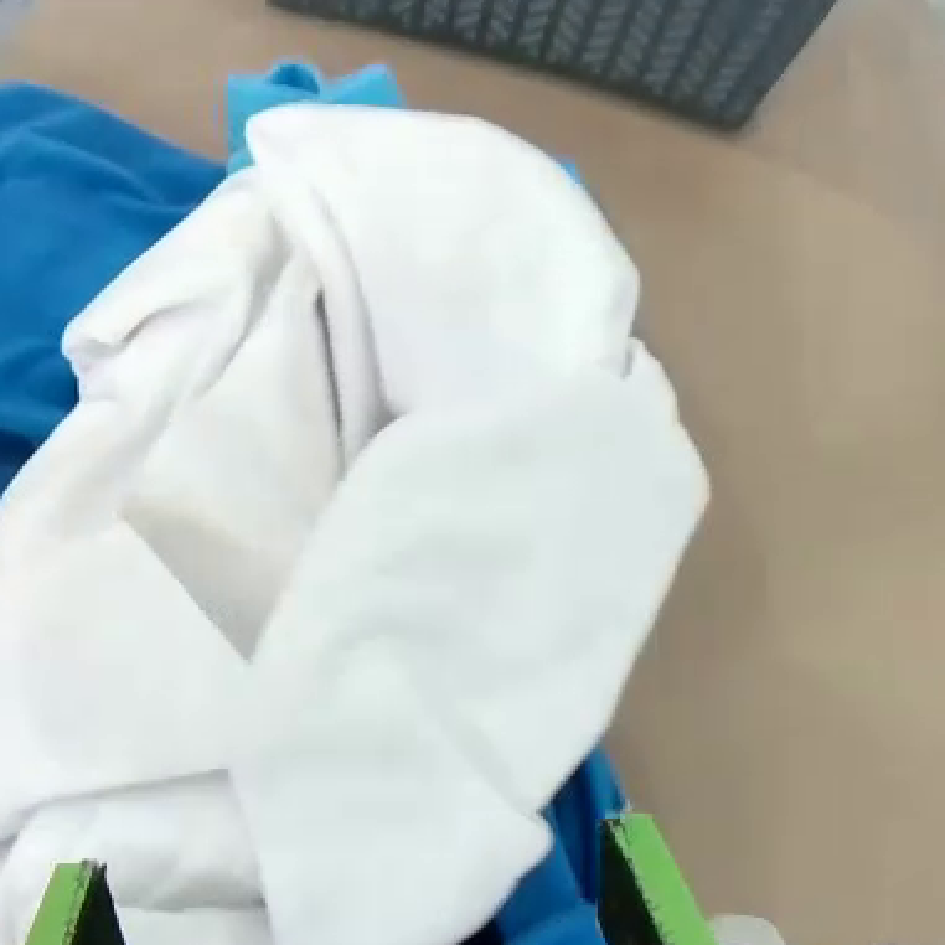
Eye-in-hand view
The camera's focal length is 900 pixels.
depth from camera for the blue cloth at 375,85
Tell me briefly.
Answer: Roughly 26.8 cm.
